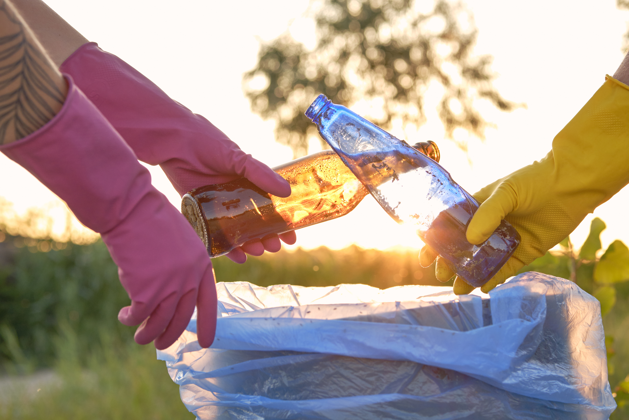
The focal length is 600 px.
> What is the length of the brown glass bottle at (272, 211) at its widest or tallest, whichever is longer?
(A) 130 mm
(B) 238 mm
(B) 238 mm
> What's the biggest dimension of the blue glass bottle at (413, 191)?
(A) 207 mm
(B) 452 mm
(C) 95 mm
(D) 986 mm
(A) 207 mm
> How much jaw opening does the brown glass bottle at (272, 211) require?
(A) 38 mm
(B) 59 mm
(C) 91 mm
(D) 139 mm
(B) 59 mm
